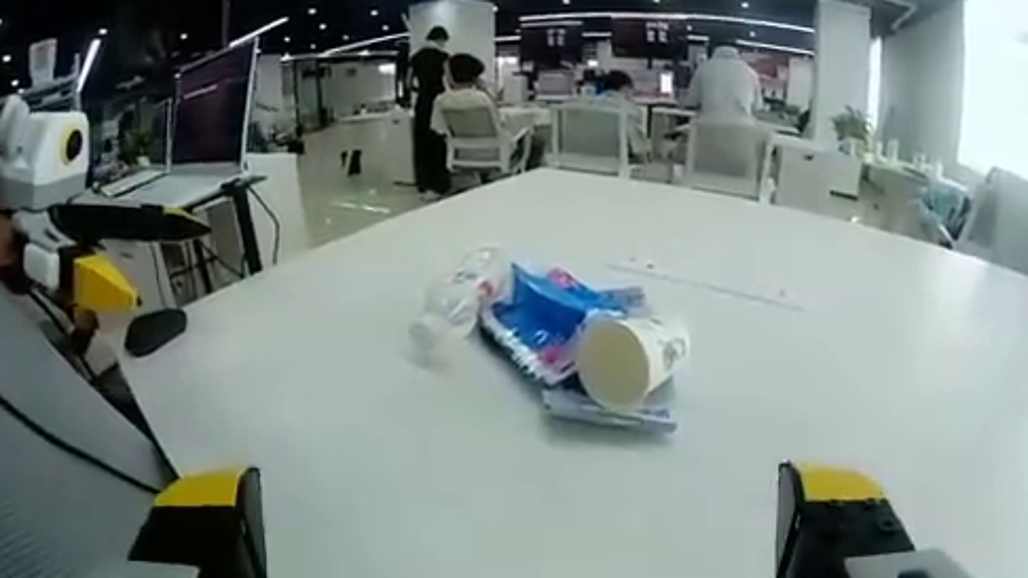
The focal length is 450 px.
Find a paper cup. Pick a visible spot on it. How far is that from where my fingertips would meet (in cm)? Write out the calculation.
Where the fingertips would meet: pixel (552, 463), depth ≈ 12.8 cm
Paper cup: pixel (627, 354), depth ≈ 31.8 cm
Ahead = object depth − fingertip depth = 31.8 − 12.8 = 19.0 cm
Right of the fingertips ≈ 7.0 cm
Down from the fingertips ≈ -0.1 cm
Distance = √(ahead² + right² + down²) = √(19.0² + 7.0² + (-0.1)²) = 20.2 cm
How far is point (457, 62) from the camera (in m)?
2.79
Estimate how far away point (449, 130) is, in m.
2.96
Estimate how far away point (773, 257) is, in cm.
67.6
